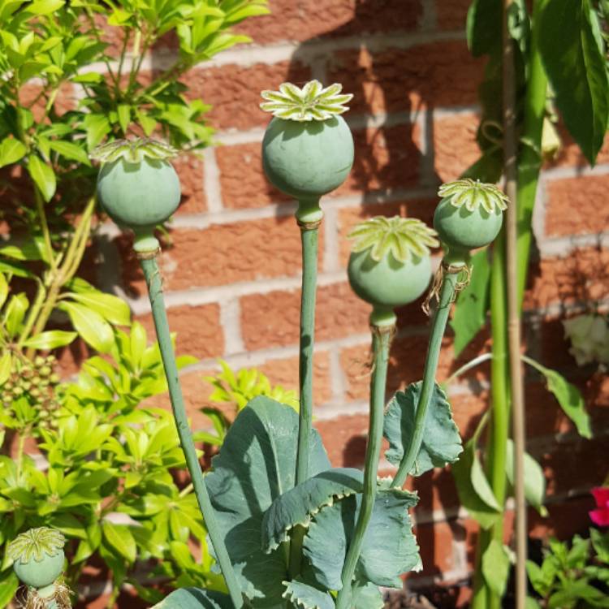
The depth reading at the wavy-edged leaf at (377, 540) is 0.76 m.
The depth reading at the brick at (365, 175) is 1.37 m.
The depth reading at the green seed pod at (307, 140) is 0.62 m.
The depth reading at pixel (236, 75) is 1.29 m.
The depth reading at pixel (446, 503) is 1.59 m.
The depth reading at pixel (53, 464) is 1.09 m.
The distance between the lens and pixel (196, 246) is 1.35 m.
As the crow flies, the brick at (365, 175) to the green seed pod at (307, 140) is 0.76 m.
